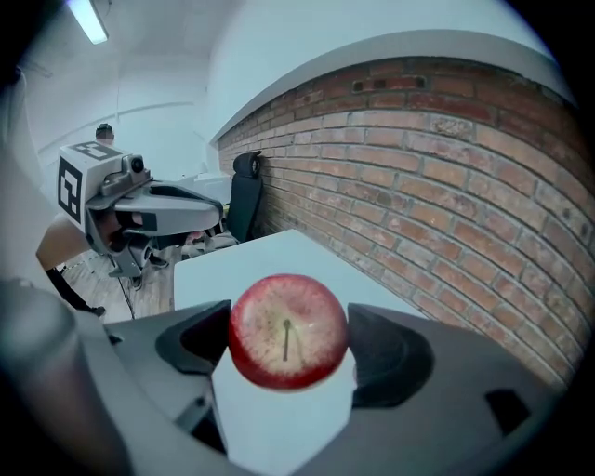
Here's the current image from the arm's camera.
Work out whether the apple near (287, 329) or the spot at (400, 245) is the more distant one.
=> The spot at (400, 245)
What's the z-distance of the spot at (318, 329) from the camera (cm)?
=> About 6 centimetres
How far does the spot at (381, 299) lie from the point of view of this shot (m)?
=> About 0.39 metres
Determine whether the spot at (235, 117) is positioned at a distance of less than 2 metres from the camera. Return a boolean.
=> True
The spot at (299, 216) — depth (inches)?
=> About 28 inches
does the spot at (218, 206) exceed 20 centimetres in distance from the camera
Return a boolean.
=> False
